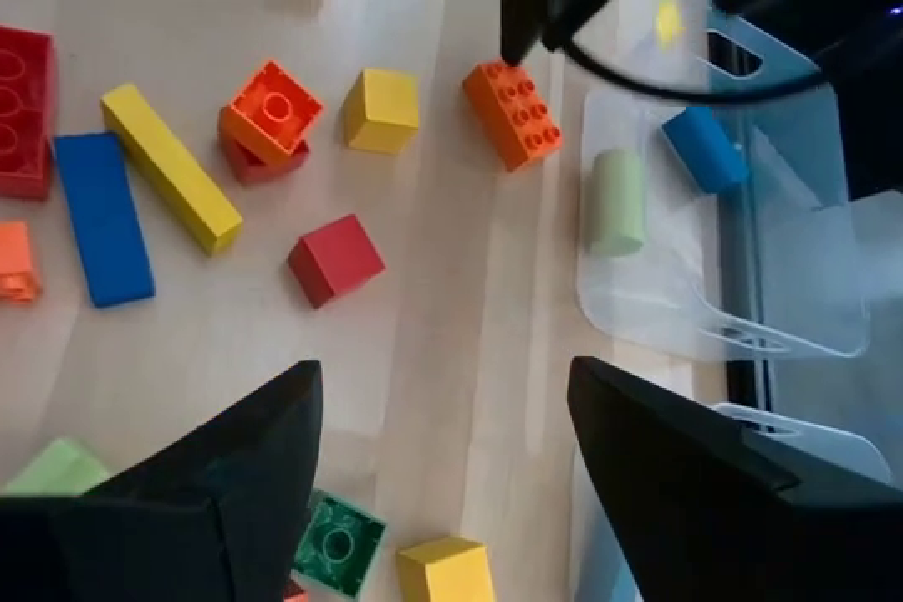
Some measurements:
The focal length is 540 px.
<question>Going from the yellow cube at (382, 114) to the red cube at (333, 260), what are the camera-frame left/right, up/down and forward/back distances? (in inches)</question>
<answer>0.8 inches left, 3.0 inches down, 1.2 inches back.</answer>
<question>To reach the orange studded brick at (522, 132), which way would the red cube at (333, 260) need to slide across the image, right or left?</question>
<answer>Right.</answer>
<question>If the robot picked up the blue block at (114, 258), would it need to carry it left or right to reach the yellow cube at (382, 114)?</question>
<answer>Right.</answer>
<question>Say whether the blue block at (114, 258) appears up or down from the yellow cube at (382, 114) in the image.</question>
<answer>Down.</answer>
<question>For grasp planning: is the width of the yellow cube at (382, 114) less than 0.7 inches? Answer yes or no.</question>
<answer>No.</answer>
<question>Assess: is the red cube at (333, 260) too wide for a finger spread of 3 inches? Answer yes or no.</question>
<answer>No.</answer>
